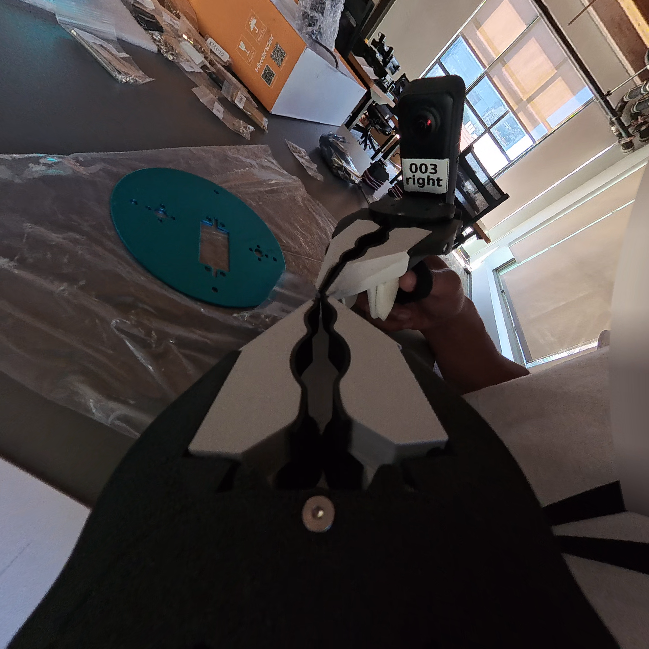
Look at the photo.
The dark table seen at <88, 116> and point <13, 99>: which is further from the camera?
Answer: the dark table seen at <88, 116>
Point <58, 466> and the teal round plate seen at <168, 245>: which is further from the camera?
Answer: the teal round plate seen at <168, 245>
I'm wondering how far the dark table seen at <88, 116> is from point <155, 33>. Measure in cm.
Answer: 18.7 centimetres
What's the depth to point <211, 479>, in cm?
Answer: 5.8 centimetres
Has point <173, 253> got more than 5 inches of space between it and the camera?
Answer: yes
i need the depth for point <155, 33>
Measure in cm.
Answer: 27.3 centimetres
